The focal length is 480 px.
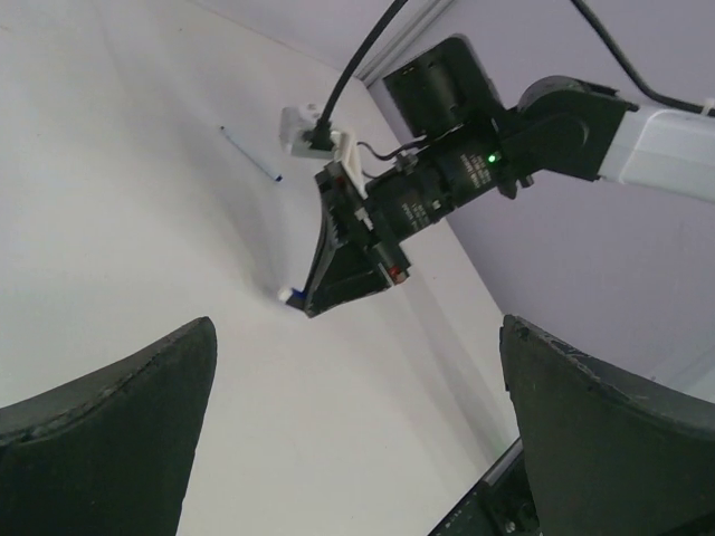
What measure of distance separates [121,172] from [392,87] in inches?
9.15

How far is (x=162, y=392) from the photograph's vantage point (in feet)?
0.36

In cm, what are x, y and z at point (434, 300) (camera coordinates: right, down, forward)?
(10.8, 4.6, 67.5)

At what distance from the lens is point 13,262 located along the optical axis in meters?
0.30

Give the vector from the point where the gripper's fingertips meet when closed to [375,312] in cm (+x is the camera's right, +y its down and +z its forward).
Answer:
(2.1, 3.2, 40.5)

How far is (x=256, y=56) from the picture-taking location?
69.2cm

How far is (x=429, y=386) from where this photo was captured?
1.799ft

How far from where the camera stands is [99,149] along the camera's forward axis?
395 millimetres

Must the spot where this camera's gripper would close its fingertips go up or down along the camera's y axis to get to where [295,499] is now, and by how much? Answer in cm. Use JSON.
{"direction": "down", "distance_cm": 15.1}

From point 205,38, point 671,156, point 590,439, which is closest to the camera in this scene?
point 590,439

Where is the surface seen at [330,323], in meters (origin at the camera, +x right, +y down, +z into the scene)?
(-0.027, 0.056, 0.485)

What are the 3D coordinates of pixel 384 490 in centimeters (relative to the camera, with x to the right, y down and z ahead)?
(2.4, 19.3, 41.4)

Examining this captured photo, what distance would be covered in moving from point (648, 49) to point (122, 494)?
89.5 centimetres

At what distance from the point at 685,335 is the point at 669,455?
0.81 m

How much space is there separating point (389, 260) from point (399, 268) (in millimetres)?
11

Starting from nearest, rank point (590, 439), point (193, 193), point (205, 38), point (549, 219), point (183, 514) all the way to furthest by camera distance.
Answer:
point (590, 439) → point (183, 514) → point (193, 193) → point (205, 38) → point (549, 219)

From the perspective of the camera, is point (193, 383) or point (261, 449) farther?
point (261, 449)

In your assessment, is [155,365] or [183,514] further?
[183,514]

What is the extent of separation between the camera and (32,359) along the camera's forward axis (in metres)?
0.28

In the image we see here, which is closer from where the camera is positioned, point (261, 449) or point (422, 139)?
point (261, 449)

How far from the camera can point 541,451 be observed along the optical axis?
0.12 meters

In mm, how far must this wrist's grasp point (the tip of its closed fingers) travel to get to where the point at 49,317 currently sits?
241

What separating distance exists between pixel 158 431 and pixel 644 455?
95 mm

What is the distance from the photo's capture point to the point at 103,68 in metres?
0.45

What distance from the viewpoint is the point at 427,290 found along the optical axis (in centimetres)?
67.6

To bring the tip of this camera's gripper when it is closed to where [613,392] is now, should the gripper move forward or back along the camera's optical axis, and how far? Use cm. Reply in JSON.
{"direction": "back", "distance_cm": 6.3}

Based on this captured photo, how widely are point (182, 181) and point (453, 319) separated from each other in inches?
16.26
